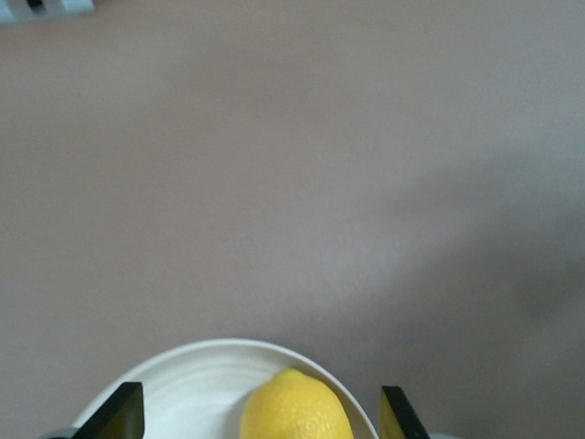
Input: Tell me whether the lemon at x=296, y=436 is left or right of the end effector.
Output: right
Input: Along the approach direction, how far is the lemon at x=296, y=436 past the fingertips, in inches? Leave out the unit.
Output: 1.5
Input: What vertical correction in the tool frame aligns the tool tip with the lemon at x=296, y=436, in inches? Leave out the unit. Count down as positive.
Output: +1.4
